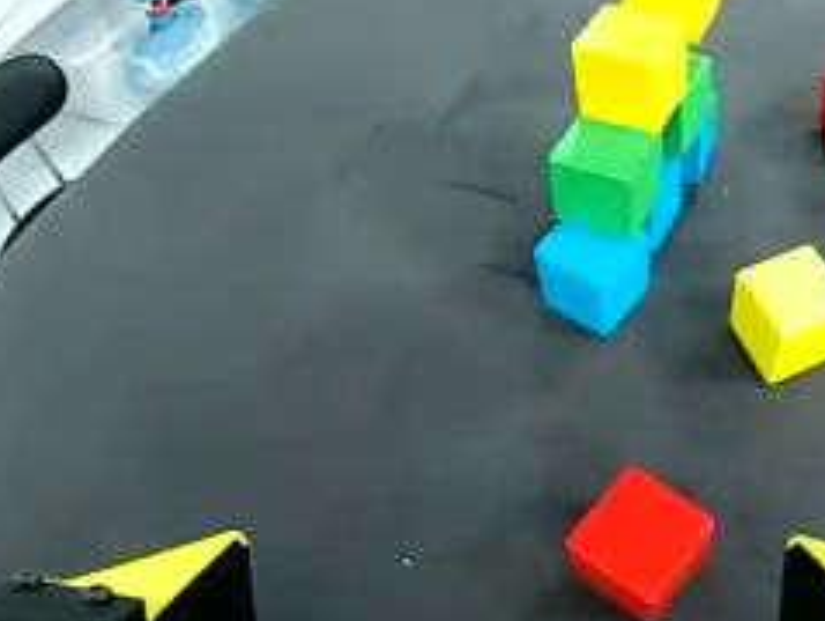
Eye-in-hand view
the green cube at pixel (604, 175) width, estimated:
4 centimeters
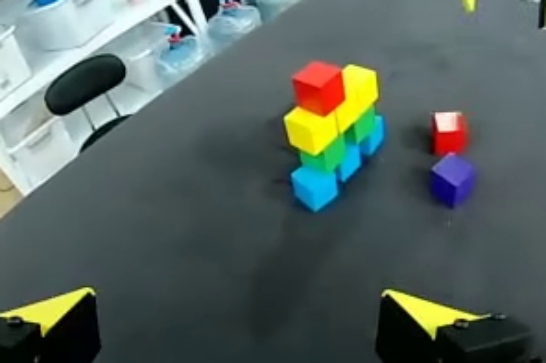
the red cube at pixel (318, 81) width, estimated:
4 centimeters
